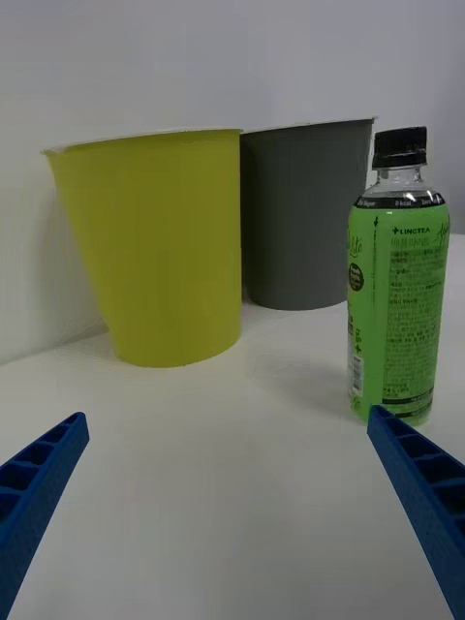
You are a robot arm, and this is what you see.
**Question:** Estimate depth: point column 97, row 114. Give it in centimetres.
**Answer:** Roughly 45.1 centimetres

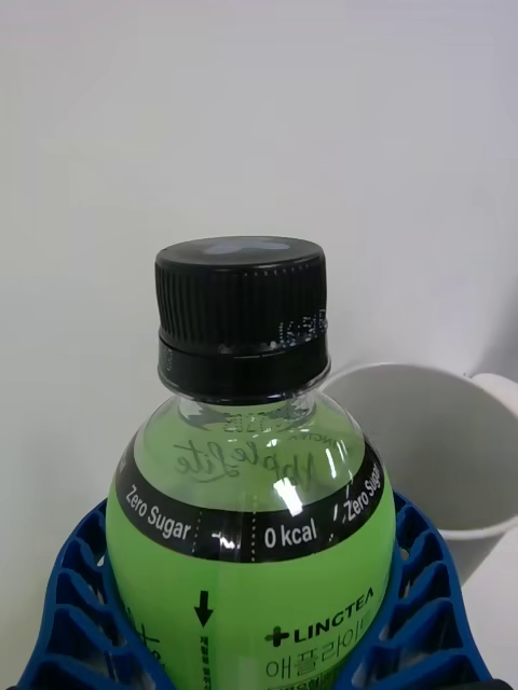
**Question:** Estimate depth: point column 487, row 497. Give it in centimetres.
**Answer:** Roughly 39.8 centimetres

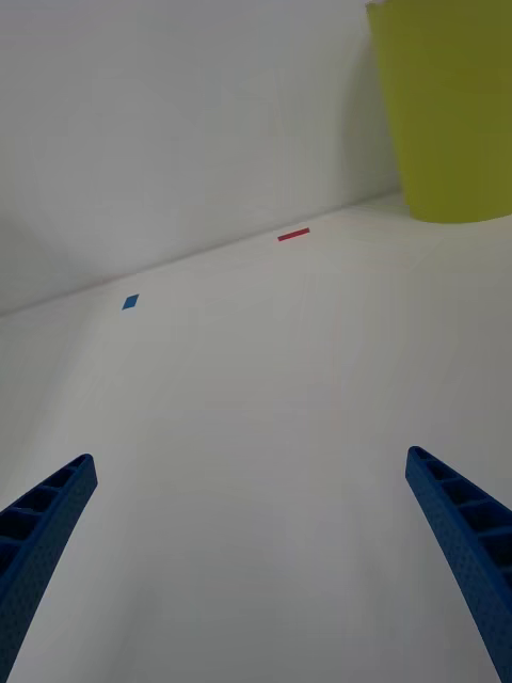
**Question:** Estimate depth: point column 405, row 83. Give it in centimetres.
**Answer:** Roughly 41.7 centimetres

